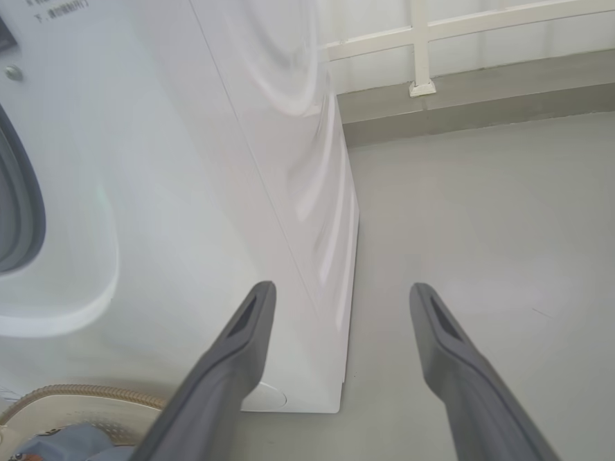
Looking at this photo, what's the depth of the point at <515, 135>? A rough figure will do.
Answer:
~33 inches
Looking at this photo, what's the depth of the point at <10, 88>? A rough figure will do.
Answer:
~8 inches
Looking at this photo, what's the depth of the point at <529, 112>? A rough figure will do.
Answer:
~34 inches
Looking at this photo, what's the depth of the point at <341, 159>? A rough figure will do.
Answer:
~24 inches
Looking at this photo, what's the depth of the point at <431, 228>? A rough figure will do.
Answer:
~26 inches
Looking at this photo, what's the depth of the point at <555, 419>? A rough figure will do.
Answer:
~14 inches
